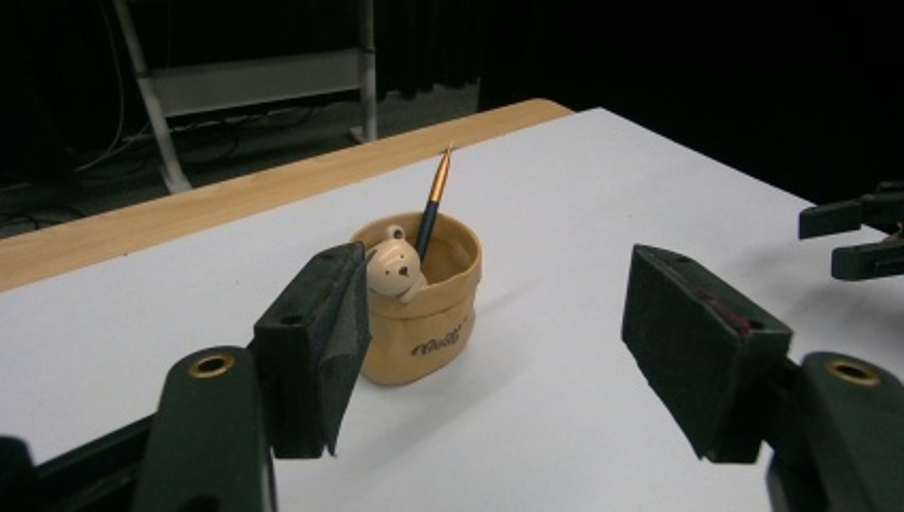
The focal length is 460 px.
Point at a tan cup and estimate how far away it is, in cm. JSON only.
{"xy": [421, 310], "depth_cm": 24.2}
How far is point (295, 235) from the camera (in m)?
0.38
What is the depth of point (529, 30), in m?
1.28
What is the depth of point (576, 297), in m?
0.35
